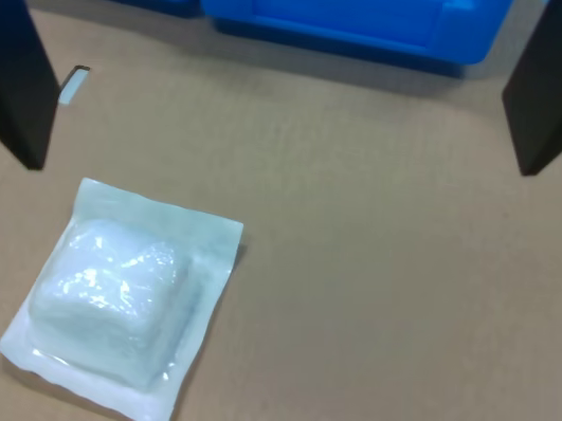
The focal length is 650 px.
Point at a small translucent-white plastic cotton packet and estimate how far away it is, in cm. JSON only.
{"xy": [111, 321], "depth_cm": 22.8}
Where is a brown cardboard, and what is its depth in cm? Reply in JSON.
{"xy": [412, 282], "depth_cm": 27.3}
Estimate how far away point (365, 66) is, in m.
0.353
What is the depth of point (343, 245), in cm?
28.3
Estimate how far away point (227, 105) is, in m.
0.331
